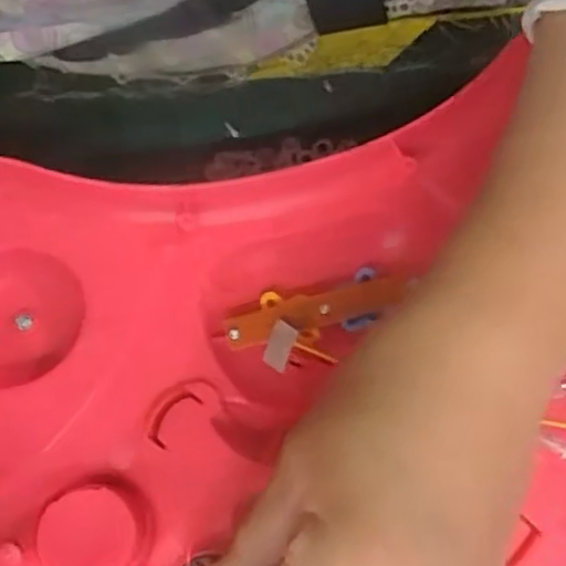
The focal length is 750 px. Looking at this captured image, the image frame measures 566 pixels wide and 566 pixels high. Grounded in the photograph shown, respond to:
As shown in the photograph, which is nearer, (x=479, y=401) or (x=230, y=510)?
(x=479, y=401)

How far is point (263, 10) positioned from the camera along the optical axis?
32.2 cm

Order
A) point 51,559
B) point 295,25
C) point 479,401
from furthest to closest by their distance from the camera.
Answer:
point 295,25 > point 51,559 > point 479,401

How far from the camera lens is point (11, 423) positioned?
0.28 metres

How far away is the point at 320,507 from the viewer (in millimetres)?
195

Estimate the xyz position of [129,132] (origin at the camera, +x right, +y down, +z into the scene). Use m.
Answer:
(-0.073, -0.072, 0.356)

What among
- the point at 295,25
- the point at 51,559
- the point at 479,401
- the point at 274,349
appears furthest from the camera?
the point at 295,25

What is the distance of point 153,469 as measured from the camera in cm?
27.6

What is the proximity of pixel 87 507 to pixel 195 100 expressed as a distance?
0.624 ft

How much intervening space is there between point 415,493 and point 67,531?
0.437 ft

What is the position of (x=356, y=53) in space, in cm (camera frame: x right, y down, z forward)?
(3.5, -11.1, 35.8)

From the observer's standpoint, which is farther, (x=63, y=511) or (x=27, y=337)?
(x=27, y=337)

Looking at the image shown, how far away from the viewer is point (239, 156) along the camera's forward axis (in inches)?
13.33

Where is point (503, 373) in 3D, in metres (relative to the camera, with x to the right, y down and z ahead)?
(0.061, 0.025, 0.206)

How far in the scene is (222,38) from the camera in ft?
1.07

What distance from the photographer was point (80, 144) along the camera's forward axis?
357 millimetres

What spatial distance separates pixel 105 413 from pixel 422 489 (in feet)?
0.45

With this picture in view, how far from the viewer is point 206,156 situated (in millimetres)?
351

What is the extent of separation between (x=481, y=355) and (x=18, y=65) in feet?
0.86

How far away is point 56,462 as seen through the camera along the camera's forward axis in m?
0.28

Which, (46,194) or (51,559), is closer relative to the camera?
(51,559)

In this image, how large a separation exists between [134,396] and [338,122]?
15.8cm

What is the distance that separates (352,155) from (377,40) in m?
0.09
